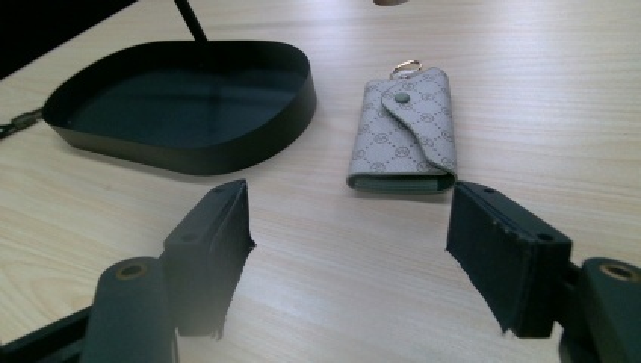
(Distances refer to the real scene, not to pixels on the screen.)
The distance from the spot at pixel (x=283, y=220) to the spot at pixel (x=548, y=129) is 186 mm.
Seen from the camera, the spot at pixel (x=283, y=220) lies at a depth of 210 mm.
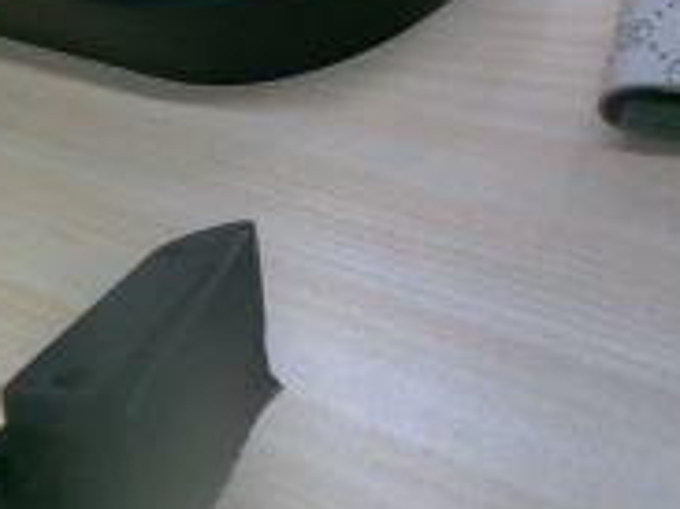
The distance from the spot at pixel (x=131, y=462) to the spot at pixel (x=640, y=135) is 148 mm.
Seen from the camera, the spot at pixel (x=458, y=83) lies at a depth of 211 mm.
